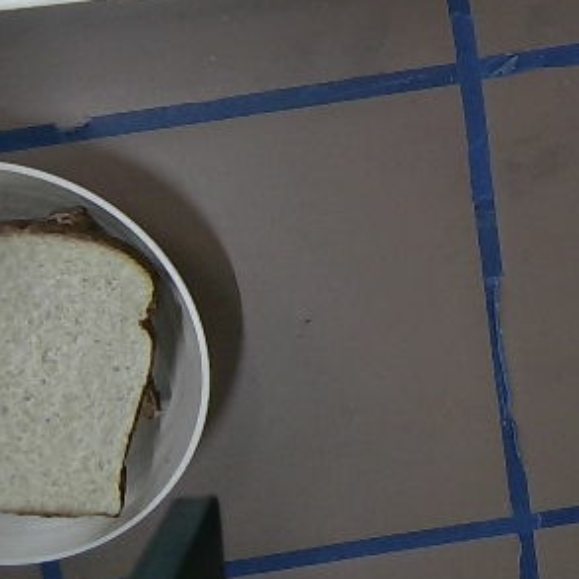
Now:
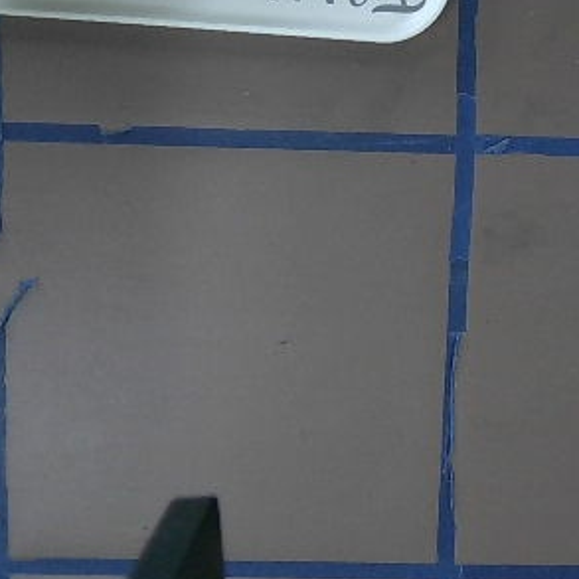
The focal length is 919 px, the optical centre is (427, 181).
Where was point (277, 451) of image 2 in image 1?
[324, 434]
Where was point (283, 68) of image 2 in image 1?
[247, 21]
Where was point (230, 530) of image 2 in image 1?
[286, 522]
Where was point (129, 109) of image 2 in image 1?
[84, 100]
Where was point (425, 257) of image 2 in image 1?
[446, 204]
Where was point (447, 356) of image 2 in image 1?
[488, 304]
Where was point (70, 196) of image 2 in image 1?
[40, 208]
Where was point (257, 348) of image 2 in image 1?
[281, 333]
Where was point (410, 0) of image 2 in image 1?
out of view
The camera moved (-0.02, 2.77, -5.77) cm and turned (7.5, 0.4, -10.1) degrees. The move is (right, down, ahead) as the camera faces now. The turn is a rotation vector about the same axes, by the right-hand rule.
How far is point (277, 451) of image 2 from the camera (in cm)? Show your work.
In image 1: (324, 434)
Lens distortion: small
Corrected for the turn = (324, 434) rotated by (-7.5, -0.4, 10.1) degrees = (257, 545)
Disparity in y = 545 - 451 = 94 px
Pixels from centre = 545 - 181 = 364 px
Depth = (focal length × move down - pixels from centre × move ahead) / disparity = (919 × 2.77 - 364 × (-5.77)) / 94 = (2545.63 - (-2100.28)) / 94 = 4645.91 / 94 = 49.4 cm
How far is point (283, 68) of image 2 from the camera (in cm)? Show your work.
In image 1: (247, 21)
Lens distortion: small
Corrected for the turn = (247, 21) rotated by (-7.5, -0.4, 10.1) degrees = (263, 113)
Disparity in y = 113 - 68 = 45 px
Pixels from centre = 113 - 181 = -68 px
Depth = (focal length × move down - pixels from centre × move ahead) / disparity = (919 × 2.77 - (-68) × (-5.77)) / 45 = (2545.63 - 392.36) / 45 = 2153.27 / 45 = 47.9 cm
